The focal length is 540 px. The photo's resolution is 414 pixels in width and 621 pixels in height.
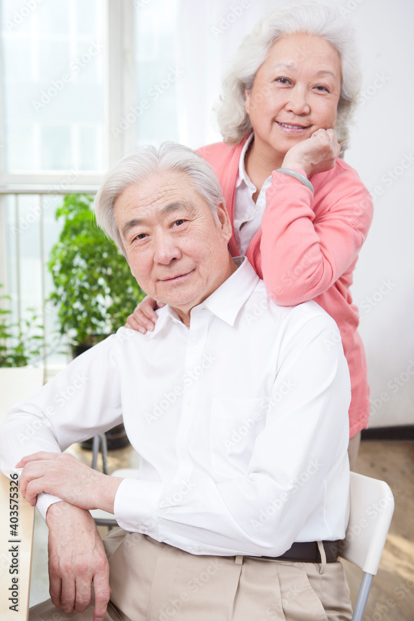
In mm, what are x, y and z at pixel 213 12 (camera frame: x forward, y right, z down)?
(2945, 34, -1640)

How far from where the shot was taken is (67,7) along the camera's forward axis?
339 centimetres

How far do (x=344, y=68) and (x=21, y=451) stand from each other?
1.14 meters

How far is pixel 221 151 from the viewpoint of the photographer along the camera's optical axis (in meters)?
1.48

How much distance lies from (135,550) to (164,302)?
517mm

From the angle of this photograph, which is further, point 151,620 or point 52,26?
point 52,26

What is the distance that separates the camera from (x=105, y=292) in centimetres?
297

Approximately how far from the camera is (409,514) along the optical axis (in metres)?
2.48

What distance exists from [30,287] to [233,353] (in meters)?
2.94

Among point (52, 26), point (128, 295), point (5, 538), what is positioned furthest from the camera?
point (52, 26)

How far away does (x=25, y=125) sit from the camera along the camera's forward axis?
3.50 meters

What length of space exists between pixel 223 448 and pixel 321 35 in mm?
943

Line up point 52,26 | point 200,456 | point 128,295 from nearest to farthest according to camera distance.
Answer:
point 200,456 < point 128,295 < point 52,26

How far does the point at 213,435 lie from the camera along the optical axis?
3.56ft

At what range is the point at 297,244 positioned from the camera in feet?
3.58

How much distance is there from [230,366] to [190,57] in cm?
250

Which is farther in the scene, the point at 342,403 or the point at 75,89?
the point at 75,89

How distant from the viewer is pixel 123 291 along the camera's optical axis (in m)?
2.86

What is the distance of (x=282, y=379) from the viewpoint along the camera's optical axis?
3.37 feet

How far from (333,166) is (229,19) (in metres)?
2.06

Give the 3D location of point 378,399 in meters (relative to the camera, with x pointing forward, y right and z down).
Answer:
(3.21, 1.03, 0.53)

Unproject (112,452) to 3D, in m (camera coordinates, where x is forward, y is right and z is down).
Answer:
(3.09, -0.54, 0.82)

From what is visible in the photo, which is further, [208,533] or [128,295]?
[128,295]
